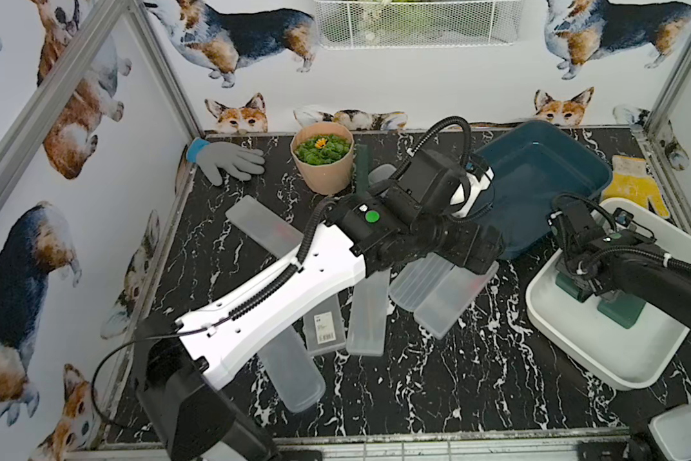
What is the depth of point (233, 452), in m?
0.570
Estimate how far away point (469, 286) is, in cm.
95.1
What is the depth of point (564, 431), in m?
0.806
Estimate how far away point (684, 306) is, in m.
0.539
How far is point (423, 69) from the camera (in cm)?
115.3
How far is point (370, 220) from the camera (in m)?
0.516
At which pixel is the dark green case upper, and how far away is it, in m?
(364, 142), 1.228 m
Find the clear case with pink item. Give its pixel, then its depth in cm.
(277, 236), 102.5 cm
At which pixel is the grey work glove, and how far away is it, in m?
(216, 158), 1.186 m
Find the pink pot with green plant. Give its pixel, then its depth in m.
(323, 152), 1.033 m
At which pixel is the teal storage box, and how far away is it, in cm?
(557, 178), 107.7 cm
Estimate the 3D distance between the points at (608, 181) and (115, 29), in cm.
102.8
